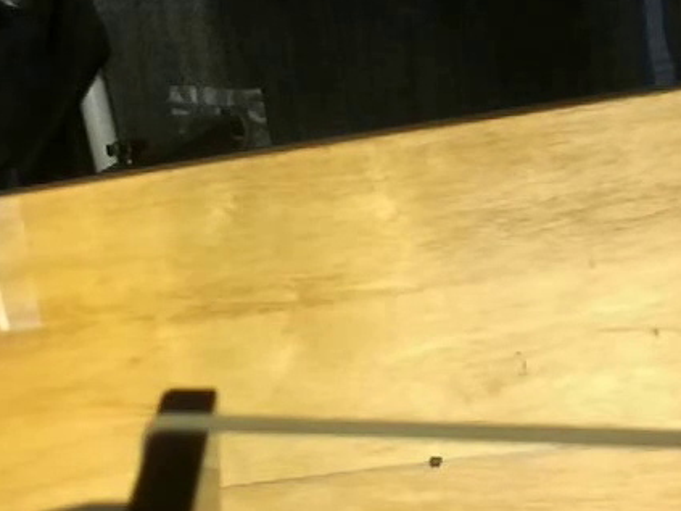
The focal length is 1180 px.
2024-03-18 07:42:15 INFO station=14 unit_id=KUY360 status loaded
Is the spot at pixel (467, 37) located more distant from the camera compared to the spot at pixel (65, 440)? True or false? True
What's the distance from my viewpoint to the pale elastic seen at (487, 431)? I'd estimate 507 mm.
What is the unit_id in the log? The unit_id in the log is KUY360.
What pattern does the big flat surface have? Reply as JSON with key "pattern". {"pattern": "wood grain"}
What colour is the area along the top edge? Mostly black
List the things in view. Wooden surface, pale stretched band, dark gripper finger, clear tape-like strip, pale pole
